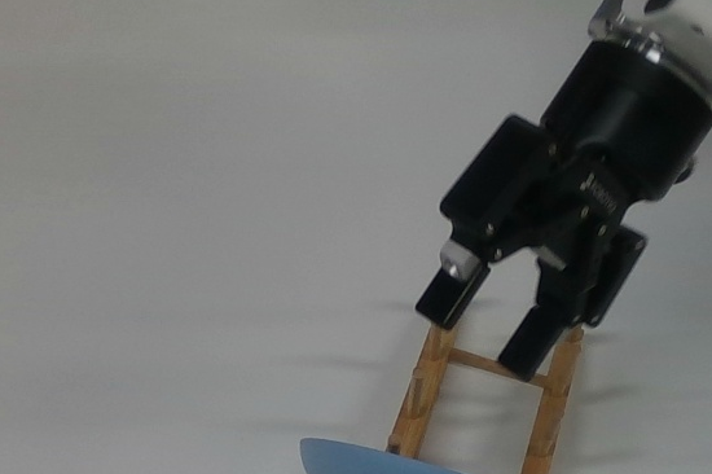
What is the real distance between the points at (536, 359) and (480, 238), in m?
0.108
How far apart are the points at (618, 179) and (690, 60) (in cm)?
6.6
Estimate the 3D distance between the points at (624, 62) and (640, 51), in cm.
1.3
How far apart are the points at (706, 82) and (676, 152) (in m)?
0.038
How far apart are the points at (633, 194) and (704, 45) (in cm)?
8.8
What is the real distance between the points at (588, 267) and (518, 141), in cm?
9.5
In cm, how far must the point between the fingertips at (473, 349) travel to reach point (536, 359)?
4.7
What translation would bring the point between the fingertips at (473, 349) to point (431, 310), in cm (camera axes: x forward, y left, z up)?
-4.1, 2.2, 1.8
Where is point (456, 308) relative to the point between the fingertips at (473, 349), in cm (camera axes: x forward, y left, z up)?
-4.6, 1.0, 1.9
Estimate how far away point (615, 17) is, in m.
0.563
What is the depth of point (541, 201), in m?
0.556
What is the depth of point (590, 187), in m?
0.571
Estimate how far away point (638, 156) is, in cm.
55.1
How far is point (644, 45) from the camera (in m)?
0.558
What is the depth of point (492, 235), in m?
0.538
